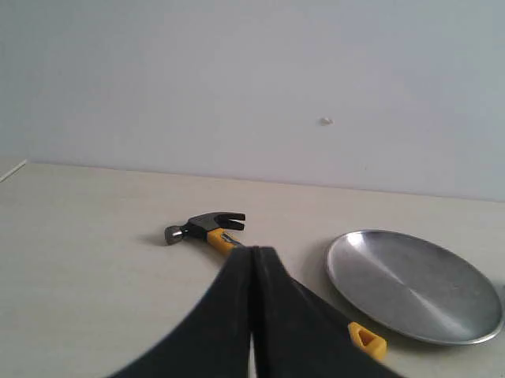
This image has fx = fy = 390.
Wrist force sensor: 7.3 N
If I want the fingers aimed exactly at the plate at x=412, y=284, how do I shift them without going forward?
Right by 193 mm, down by 223 mm

Camera-to-hammer at x=207, y=228 range?
510 mm

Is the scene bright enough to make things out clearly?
Yes, the scene is evenly lit and easy to see.

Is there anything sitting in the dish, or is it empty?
The dish looks empty.

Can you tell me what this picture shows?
A hammer with an orange and black handle lies on a pale surface next to a round grey metal dish, with a dark gripper in the foreground and a plain wall behind.

How far is the plate at x=412, y=284 beyond where the jaws currently end, along the gripper axis?
295 mm

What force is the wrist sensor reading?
7.3 N

Which side would I find the hammer at x=207, y=228 on relative to my fingers, left or right?
Left

